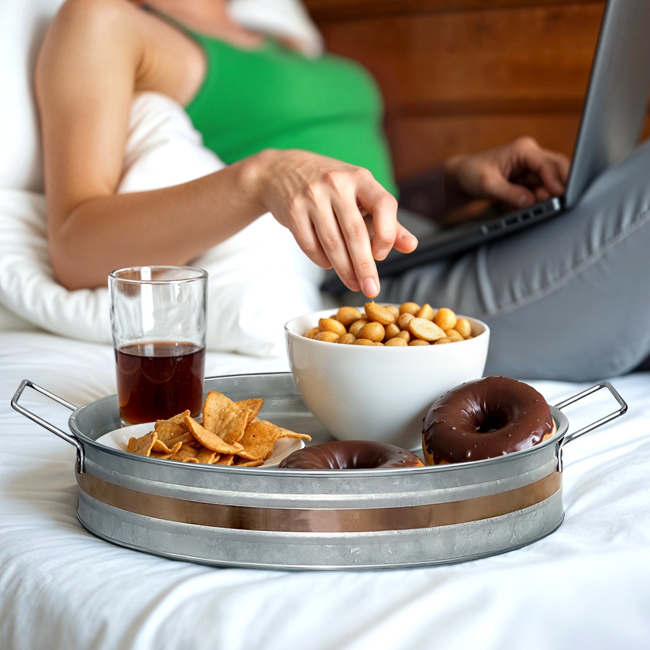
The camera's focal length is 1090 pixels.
Quick check: width of the bowl of nuts at x=378, y=372, in centimeters?
About 14.4cm.

Give your best guess for how wide the drinking glass at x=158, y=340 is. In centimeters, please.
About 7.0cm.

Tell me how long the white plate at x=145, y=427 is, end to end. In centimeters, please.
About 14.4cm.

Tell me the actual length of the chocolate glazed donut at x=351, y=457. In centimeters, please.
About 8.8cm.

Along the viewing direction, how far away is the tortilla chip at x=264, y=439, in centimeters?
About 75.4cm.

